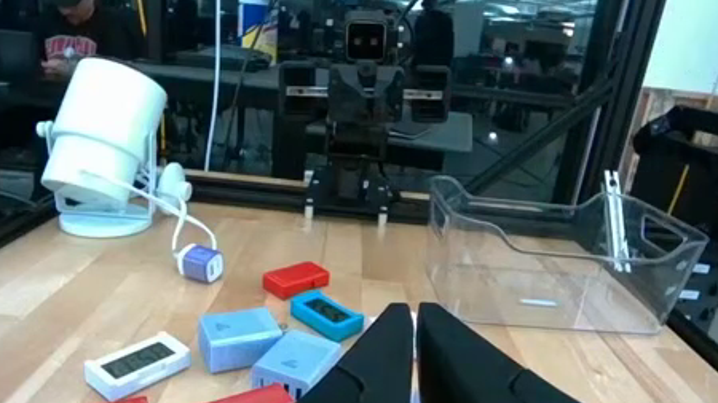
**The surface at (497,363): less than 0.1 m from camera? Reply YES or NO.**
YES

**depth from camera for the surface at (568,110)
[metres] Answer in a sentence.**
The distance between the lens and the surface at (568,110) is 0.741 m.

**Pick the farther one: the surface at (631,107) or the surface at (490,367). Answer in a sentence.**
Of the surface at (631,107) and the surface at (490,367), the one farther from the camera is the surface at (631,107).

**How far away does the surface at (434,362) sit from the point where this was shot? [metres] Answer in a sentence.**
The camera is separated from the surface at (434,362) by 0.082 m.

**I want to know how far the surface at (278,367) is from the camera. [metres] Tell me briefly.**
The depth at the surface at (278,367) is 0.353 m.

**how far away is the surface at (32,107) from the camera in this shot
[metres] Answer in a sentence.**
The z-distance from the camera to the surface at (32,107) is 2.026 m.

